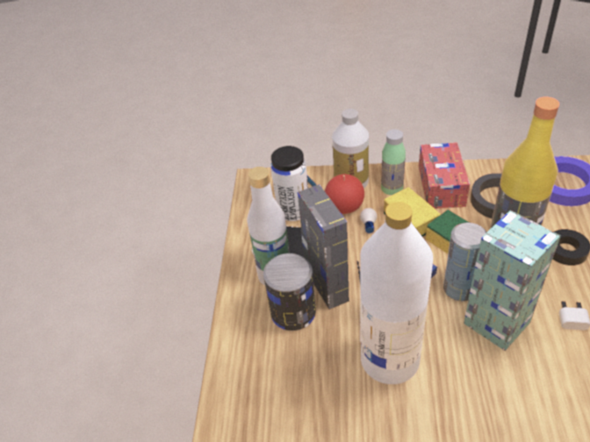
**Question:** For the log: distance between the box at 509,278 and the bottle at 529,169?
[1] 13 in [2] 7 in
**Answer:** 2

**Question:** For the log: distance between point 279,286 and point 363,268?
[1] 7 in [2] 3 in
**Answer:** 1

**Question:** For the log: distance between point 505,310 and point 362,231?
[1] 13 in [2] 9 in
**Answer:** 1

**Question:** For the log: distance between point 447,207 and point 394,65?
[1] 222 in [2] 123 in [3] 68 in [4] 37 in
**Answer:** 3

